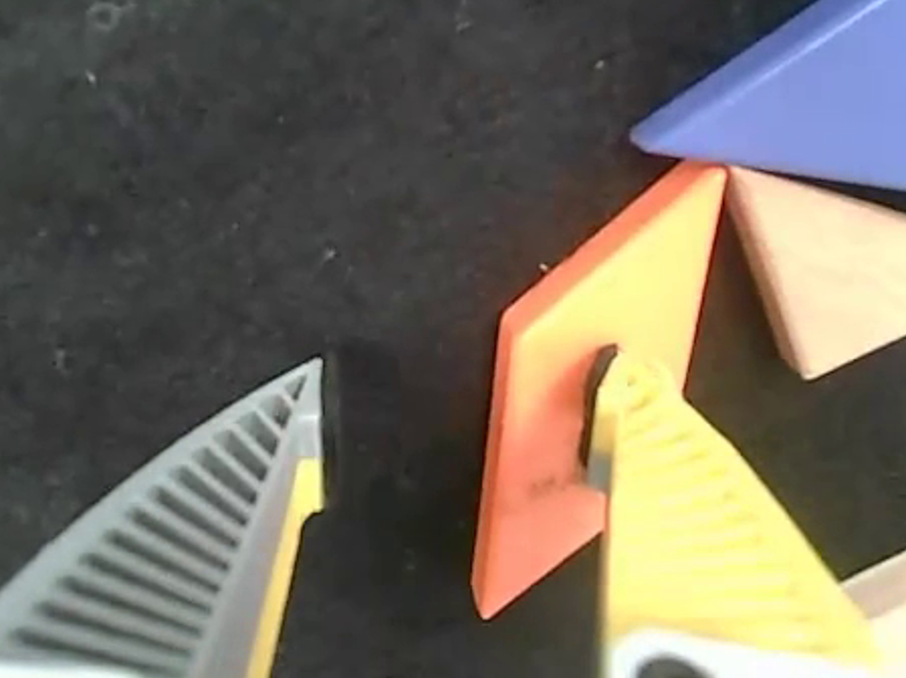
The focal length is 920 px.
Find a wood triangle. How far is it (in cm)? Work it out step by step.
Position in the image: (856, 275)
Opposite edges: (845, 363), (891, 210)
Apparent size = sqrt((891 - 845)^2 + (363 - 210)^2) = 160 px
Real size ≈ 2.2 cm
Distance = focal length * real size / apparent size = 920 * 2.2 / 160 = 12.7 cm
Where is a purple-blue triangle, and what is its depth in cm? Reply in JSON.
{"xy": [886, 83], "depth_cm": 11.1}
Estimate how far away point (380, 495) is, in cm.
13.6
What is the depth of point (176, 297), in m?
0.121
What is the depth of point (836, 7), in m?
0.109
